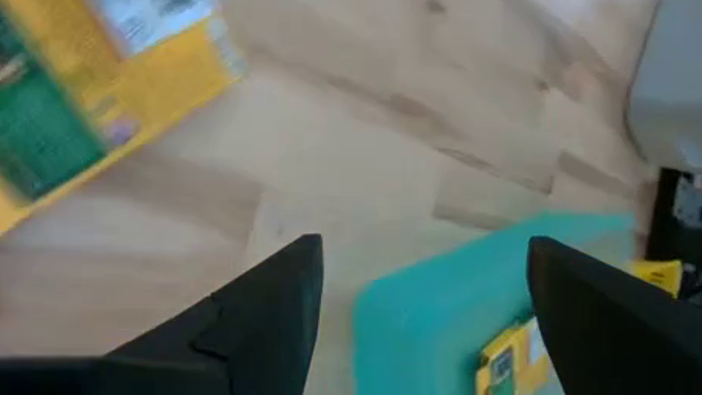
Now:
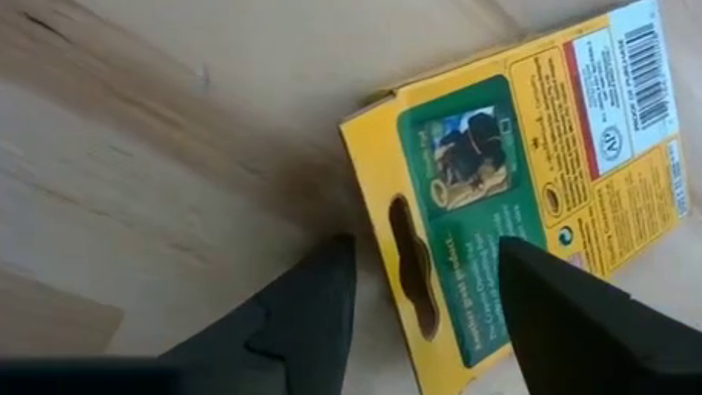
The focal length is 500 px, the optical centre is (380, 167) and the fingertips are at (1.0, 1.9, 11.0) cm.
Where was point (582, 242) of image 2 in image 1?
[122, 108]
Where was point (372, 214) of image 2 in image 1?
out of view
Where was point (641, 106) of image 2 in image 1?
out of view
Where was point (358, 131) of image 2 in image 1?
out of view
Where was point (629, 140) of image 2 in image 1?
[156, 26]
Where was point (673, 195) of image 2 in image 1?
[221, 63]
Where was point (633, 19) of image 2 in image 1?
out of view
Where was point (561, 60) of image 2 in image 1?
out of view
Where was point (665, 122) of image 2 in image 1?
[197, 6]
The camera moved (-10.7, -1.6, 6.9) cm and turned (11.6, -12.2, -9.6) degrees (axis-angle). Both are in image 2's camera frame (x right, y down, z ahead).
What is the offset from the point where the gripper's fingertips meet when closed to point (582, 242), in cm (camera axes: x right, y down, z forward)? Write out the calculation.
Same point in image 1: (122, 108)
Lens distortion: small
With the camera's turn undone = (122, 108) rotated by (-11.6, 12.2, 9.6) degrees = (251, 180)
Shift in x = 251 - 582 = -331 px
Pixels from centre = 251 - 380 = -129 px
Depth = (focal length * move right - pixels from centre * move ahead) / shift = (500 * (-10.7) - (-129) * 6.9) / (-331) = (-5350 - (-890.1)) / (-331) = -4459.9 / (-331) = 13.5 cm
Right of the camera = (x - centre x) * depth / focal length = (582 - 380) * 13.5 / 500 = 5.5 cm
Down from the camera = (y - centre y) * depth / focal length = (242 - 167) * 13.5 / 500 = 2.0 cm
From the fingertips = (right, down, depth) - fingertips = (5.5, 2.0, 13.5) - (1.0, 1.9, 11.0) = (4.5, 0.1, 2.5) cm
Between the fingers? no
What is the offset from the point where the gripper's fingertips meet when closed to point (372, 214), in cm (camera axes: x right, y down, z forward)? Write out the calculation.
Same point in image 1: out of view, so can't triangulate
Depth by eye: about 9.8 cm
Right of the camera = (x - centre x) * depth / focal length = (372 - 380) * 9.8 / 500 = -0.2 cm
Down from the camera = (y - centre y) * depth / focal length = (214 - 167) * 9.8 / 500 = 0.9 cm
From the fingertips = (right, down, depth) - fingertips = (-0.2, 0.9, 9.8) - (1.0, 1.9, 11.0) = (-1.2, -1.0, -1.2) cm
Between the fingers? maybe
